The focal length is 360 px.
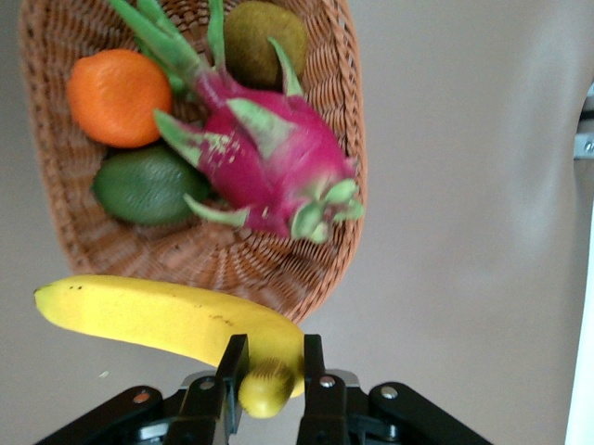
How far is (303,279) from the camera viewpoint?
12.07 inches

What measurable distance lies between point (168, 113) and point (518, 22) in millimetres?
348

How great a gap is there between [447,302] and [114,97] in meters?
0.373

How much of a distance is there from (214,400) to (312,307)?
0.644ft

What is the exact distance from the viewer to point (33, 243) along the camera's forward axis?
1.114ft

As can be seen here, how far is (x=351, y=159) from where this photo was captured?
25.7 cm

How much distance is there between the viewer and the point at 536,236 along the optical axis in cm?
39.5

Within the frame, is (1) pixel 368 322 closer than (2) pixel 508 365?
Yes

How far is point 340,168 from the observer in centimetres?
24.6

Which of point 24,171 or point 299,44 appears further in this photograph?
point 24,171

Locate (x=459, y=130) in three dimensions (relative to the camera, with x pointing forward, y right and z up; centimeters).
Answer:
(36.6, 16.5, 9.6)

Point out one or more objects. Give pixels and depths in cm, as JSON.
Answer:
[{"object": "wicker basket", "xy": [233, 264], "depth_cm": 33.0}, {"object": "green avocado", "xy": [144, 185], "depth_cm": 27.4}, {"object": "yellow banana", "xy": [177, 320], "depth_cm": 17.8}, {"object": "brown kiwi", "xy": [264, 38], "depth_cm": 27.1}]

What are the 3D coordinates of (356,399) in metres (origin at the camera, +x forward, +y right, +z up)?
(0.115, 0.019, -0.057)

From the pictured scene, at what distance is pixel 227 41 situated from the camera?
277 millimetres

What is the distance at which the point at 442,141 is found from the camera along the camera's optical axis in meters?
0.366

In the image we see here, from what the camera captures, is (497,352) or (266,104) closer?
(266,104)

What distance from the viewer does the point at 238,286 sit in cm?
32.4

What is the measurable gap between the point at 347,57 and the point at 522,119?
0.710 feet
